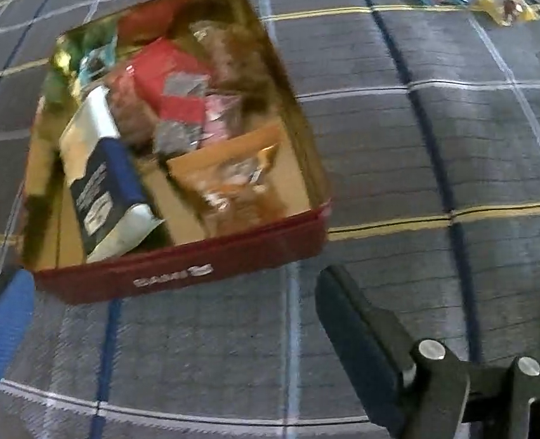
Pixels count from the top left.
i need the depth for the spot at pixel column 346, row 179 approx. 9.7 inches
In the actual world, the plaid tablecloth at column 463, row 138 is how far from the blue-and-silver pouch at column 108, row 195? approx. 9.5 inches
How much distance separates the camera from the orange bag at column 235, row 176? approx. 8.4 inches
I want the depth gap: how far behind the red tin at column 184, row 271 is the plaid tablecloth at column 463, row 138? approx. 1.8 inches
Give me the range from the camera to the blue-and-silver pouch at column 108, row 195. approx. 8.6 inches
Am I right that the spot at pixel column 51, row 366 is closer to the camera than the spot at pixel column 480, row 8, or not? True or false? true
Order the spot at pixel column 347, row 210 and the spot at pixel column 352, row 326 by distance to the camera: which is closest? the spot at pixel column 352, row 326
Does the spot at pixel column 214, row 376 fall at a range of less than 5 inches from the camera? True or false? false
